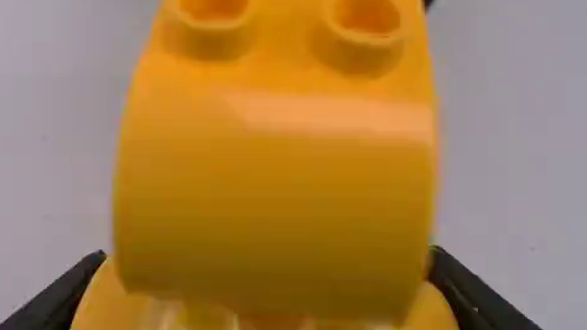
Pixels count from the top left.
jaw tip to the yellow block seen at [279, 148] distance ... 5.6cm
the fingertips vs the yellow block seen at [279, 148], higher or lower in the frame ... lower
